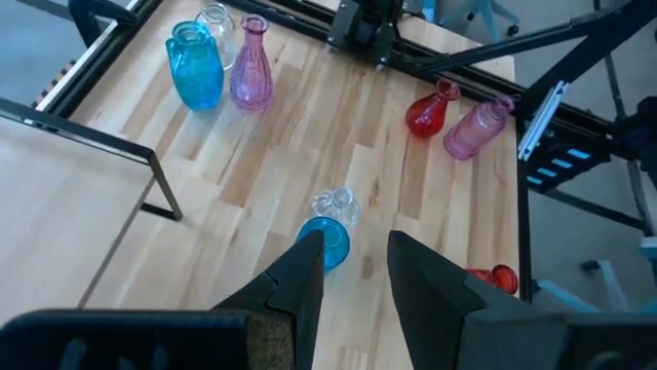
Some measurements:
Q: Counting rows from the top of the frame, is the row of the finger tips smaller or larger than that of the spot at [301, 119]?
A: Larger.
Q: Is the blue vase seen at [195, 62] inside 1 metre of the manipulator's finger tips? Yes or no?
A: Yes.
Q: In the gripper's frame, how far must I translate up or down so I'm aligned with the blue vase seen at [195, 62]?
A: 6.3 cm up.
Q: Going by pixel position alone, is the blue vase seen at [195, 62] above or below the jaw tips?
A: Above.
